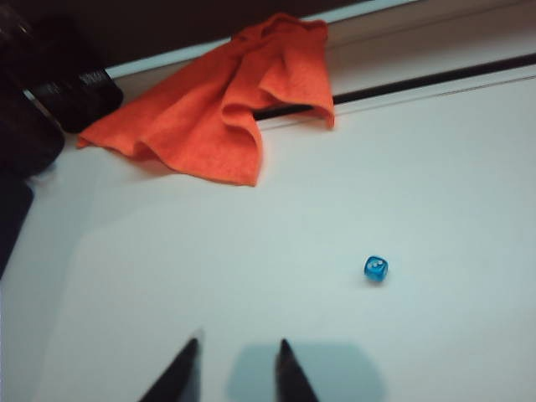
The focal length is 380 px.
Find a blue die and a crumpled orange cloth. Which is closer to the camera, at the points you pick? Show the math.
Blue die: at (376, 268), depth ≈ 23.0 cm
Crumpled orange cloth: at (227, 110), depth ≈ 35.2 cm
Depths: 23.0 < 35.2
Closer: blue die
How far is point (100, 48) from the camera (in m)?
0.45
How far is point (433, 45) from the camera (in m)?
0.36
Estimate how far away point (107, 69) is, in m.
0.47
